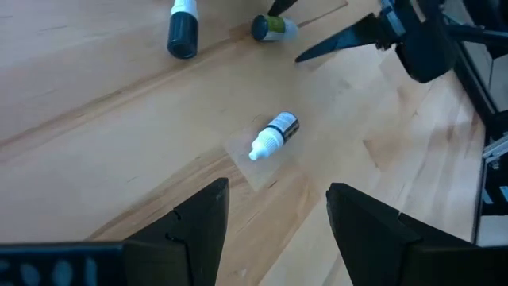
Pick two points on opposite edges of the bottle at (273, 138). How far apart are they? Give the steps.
Real size: about 1.7 cm
Opposite edges: (264, 129), (281, 146)
Apparent size = sqrt((281 - 264)^2 + (146 - 129)^2) = 24 px
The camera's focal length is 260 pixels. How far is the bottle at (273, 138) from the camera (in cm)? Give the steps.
Depth = focal length * real size / apparent size = 260 * 1.7 / 24 = 18.4 cm
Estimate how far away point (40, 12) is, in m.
0.133
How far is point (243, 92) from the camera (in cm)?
20.1
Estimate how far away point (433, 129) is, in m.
0.436
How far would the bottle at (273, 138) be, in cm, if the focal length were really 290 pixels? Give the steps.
Depth = focal length * real size / apparent size = 290 * 1.7 / 24 = 20.5 cm
